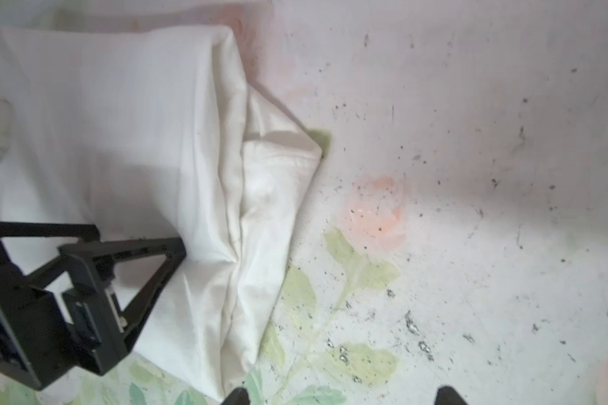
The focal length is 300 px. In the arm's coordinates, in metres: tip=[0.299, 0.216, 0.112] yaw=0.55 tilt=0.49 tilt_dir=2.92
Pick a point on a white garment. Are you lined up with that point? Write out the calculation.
White garment: pixel (151, 148)
Where the gripper would land: (397, 296)
Error right in the image ≈ -0.169 m
Error up in the image ≈ 0.090 m
Image right, in the arm's axes = (cos(yaw), sin(yaw)) = (cos(0.55), sin(0.55)) = (0.853, 0.523)
Image up, in the arm's axes = (-sin(yaw), cos(yaw)) = (-0.523, 0.853)
Move = error right × image right + error up × image up = -0.169 × (0.853, 0.523) + 0.090 × (-0.523, 0.853) = (-0.191, -0.012) m
New position = tip + move = (0.299, 0.216) + (-0.191, -0.012) = (0.108, 0.204) m
Length of the move = √((-0.191)² + (-0.012)²) = 0.191 m
Lined up (within 0.02 m)? 0.191 ≥ 0.02, so no
